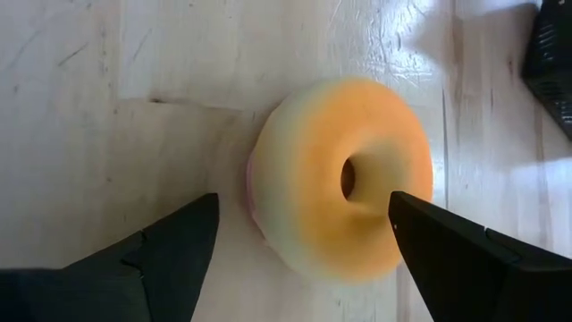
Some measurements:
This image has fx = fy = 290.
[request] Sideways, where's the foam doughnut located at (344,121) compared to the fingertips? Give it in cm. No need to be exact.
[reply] 1 cm to the right
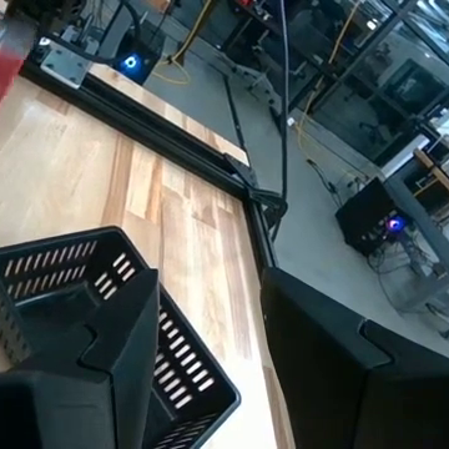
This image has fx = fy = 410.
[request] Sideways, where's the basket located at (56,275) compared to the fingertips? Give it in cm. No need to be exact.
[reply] 10 cm to the left
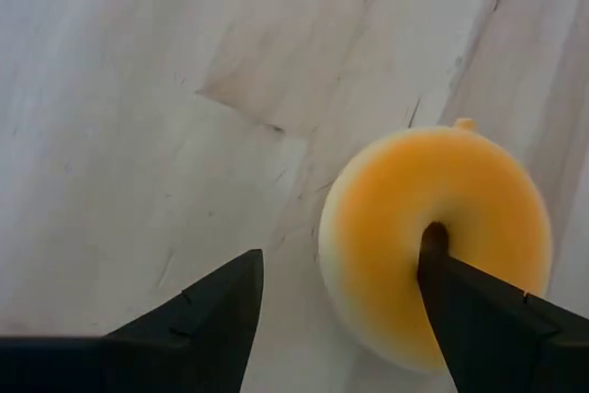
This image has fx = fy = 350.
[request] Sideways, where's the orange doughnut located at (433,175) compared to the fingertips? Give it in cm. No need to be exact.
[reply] 3 cm to the right
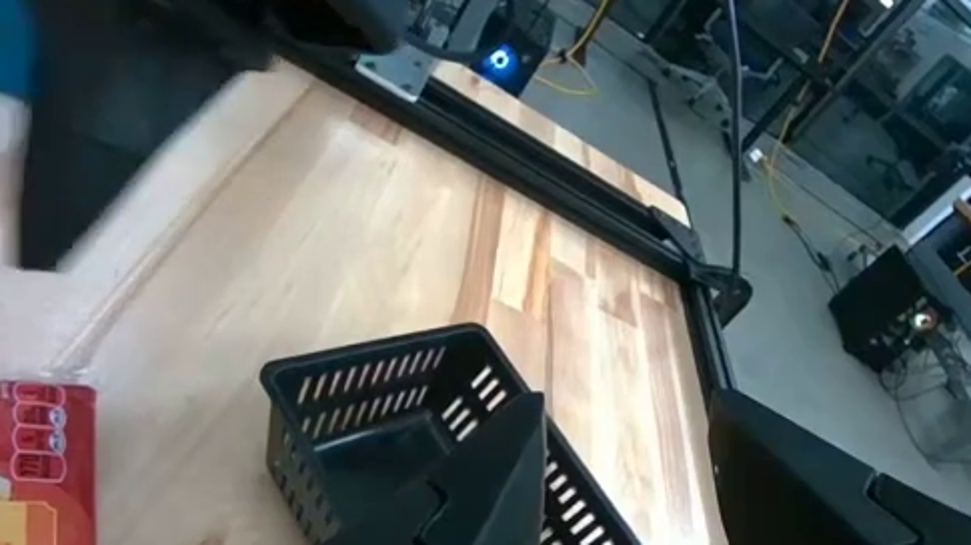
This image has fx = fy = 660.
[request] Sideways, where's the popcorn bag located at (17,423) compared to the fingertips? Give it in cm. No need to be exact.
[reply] 19 cm to the left
